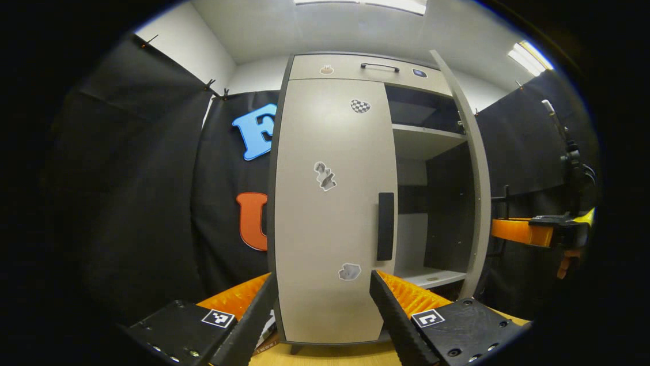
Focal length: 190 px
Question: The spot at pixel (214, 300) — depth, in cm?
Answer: It's roughly 7.7 cm from the lens.

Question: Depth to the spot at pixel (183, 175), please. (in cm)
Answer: 63.8 cm from the camera.

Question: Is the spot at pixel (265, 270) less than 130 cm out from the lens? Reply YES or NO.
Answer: YES

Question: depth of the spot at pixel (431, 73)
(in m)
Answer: It's about 0.418 m away.

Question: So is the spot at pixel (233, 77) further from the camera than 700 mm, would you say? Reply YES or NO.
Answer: YES

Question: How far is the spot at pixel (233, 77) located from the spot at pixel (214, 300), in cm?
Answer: It comes to 213.1 cm.

